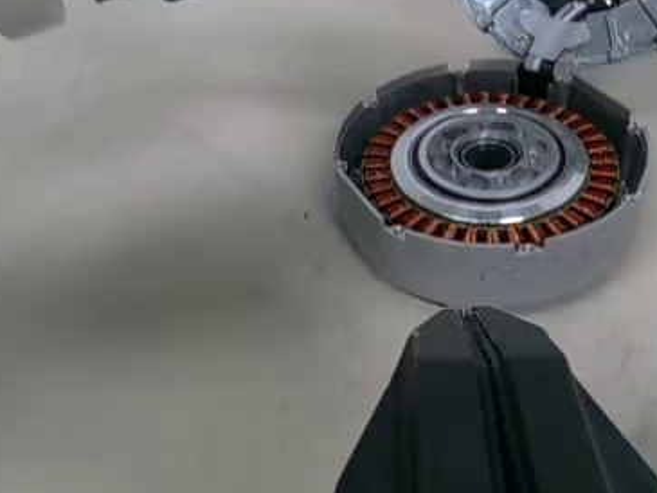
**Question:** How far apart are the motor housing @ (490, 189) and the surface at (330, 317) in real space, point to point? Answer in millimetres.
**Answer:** About 59 millimetres, straight-line.

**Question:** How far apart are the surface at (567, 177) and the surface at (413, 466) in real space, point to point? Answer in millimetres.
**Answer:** About 157 millimetres, straight-line.

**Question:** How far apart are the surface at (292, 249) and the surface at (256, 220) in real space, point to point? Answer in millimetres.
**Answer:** About 20 millimetres, straight-line.

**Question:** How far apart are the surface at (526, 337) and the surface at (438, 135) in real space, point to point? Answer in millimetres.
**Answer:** About 147 millimetres, straight-line.

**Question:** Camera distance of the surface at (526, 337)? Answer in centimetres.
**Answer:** Its depth is about 8.3 centimetres.

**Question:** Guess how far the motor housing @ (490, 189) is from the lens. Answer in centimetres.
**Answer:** 20.2 centimetres.

